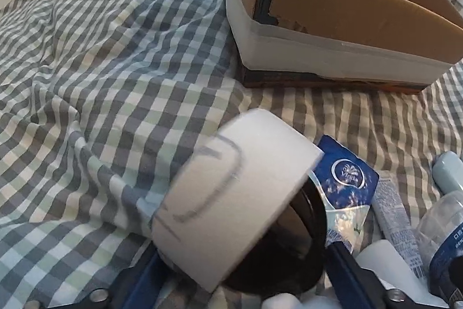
Q1. Next: overall length of the white tape roll at (239,181). Use cm.
A1. About 6.2 cm

Q2. Any idea how far the white tape roll at (239,181) is from the cardboard box at (325,5) in cm?
A2. About 11.8 cm

Q3. Looking at this photo, what's the depth of the white tape roll at (239,181) in cm?
A3. About 7.2 cm

Q4. How wide does the hand have to open to take the white tape roll at (239,181) in cm?
A4. About 3.1 cm

Q5. Give the depth of the cardboard box at (325,5) relative to the camera. Use cm.
A5. About 11.4 cm

